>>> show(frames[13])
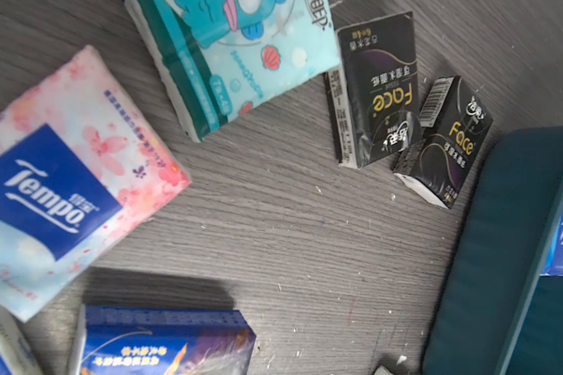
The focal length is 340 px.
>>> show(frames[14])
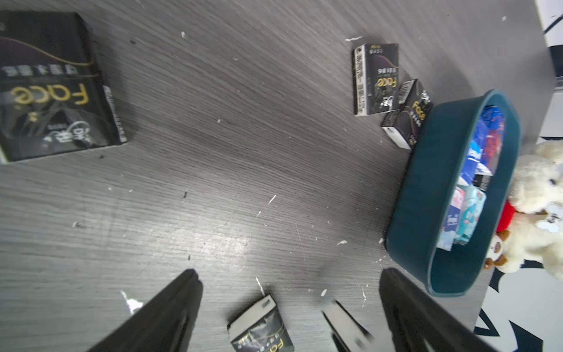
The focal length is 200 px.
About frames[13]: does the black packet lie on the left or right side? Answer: right
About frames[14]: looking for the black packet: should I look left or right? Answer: left
